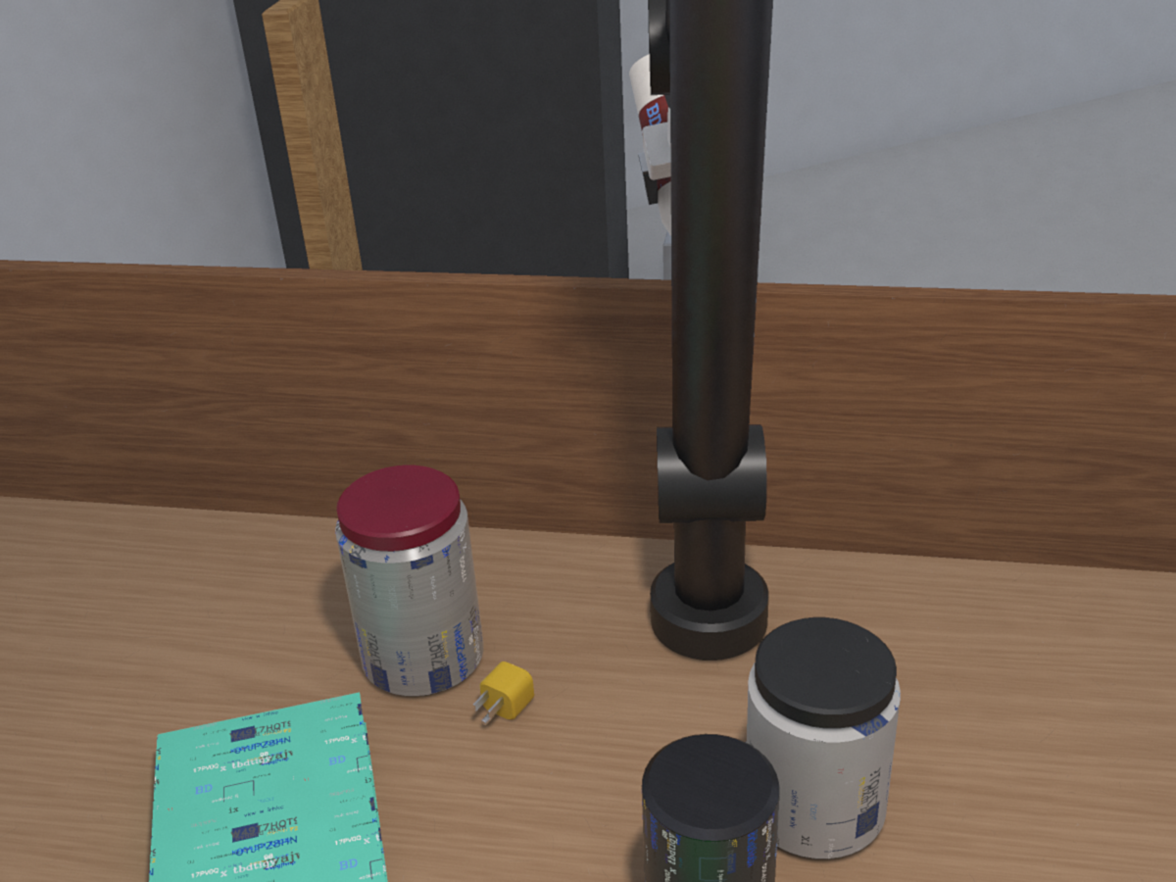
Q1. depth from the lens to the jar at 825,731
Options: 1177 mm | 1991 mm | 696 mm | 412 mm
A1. 696 mm

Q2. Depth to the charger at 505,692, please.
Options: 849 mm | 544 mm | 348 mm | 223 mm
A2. 849 mm

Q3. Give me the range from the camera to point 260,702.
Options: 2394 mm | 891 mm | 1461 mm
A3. 891 mm

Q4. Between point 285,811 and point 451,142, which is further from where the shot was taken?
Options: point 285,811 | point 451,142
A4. point 451,142

